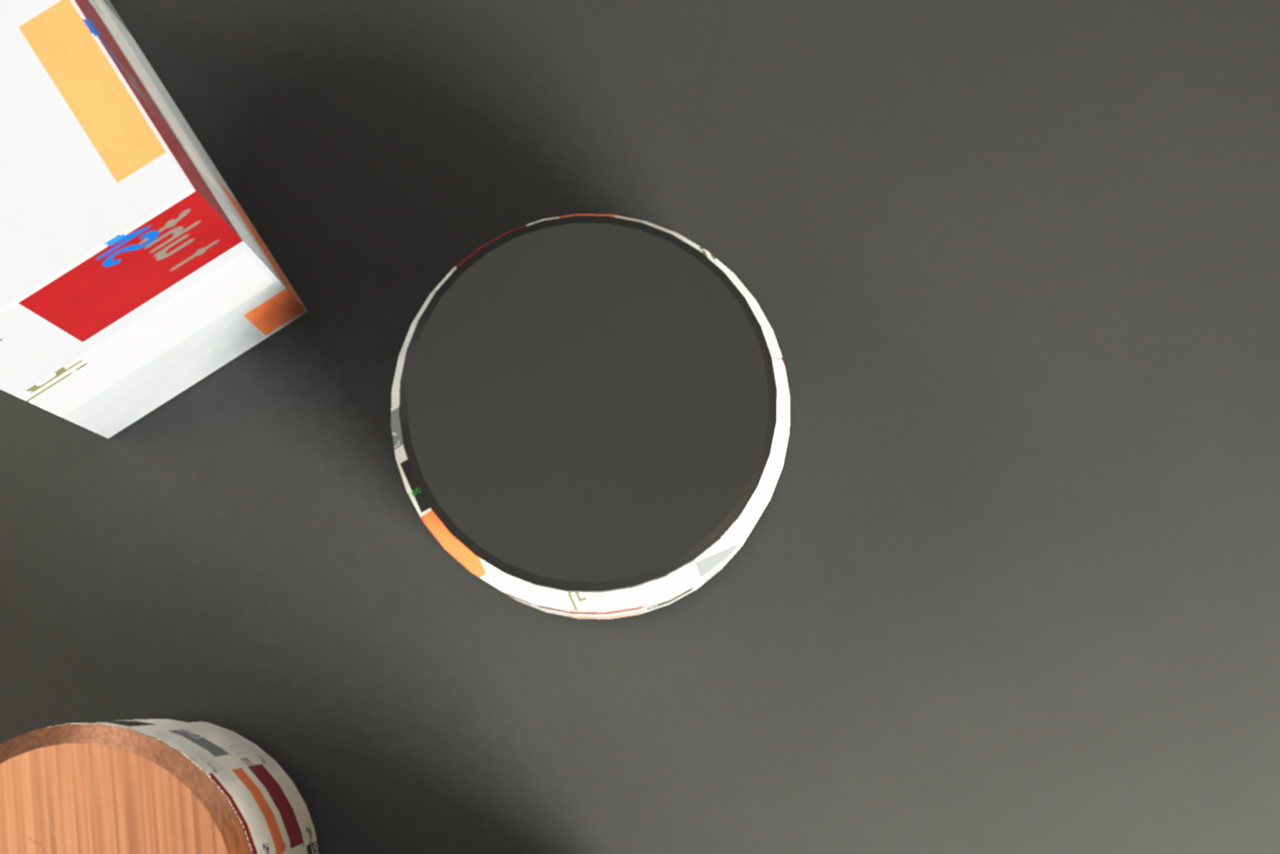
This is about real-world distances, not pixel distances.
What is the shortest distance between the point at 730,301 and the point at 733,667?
123 millimetres

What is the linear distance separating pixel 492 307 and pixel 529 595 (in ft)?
0.21

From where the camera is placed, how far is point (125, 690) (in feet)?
2.18

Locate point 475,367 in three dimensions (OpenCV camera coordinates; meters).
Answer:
(-0.035, -0.013, 0.575)

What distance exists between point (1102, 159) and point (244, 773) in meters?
0.26

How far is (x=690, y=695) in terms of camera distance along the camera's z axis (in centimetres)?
66.2

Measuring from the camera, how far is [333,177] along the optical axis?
67.6cm

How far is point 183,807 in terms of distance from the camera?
1.808 ft

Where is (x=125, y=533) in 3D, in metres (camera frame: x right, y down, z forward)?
(-0.129, 0.027, 0.667)

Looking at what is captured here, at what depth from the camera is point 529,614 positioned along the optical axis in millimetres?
665

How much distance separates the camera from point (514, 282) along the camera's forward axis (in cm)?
57.7

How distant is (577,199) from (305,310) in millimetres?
74

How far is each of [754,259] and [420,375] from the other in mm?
128

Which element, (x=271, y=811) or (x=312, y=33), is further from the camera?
(x=312, y=33)

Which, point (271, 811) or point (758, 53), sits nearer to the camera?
point (271, 811)

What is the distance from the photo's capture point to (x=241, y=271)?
59.0 cm

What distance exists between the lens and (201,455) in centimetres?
66.9

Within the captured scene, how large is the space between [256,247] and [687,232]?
11.7cm

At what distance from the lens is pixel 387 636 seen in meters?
0.66

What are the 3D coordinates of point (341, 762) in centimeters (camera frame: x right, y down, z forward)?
(-7.4, 8.3, 66.1)

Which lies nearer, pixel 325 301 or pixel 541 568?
pixel 541 568
